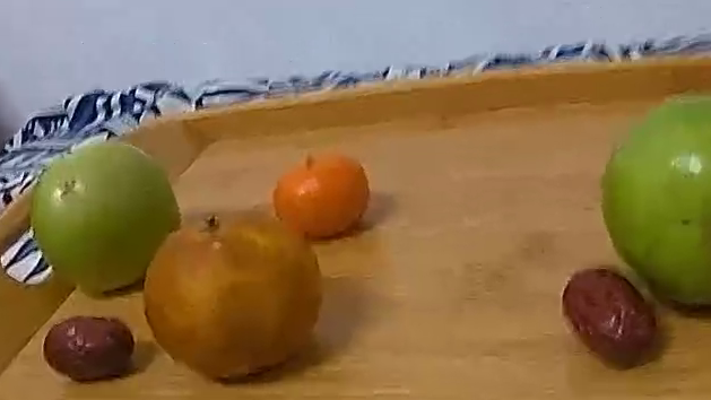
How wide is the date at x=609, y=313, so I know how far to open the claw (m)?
0.020 m
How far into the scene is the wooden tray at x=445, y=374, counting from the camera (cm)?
23.4 cm
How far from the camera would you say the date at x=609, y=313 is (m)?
0.211 m
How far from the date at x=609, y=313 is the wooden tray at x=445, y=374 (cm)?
4.9 cm
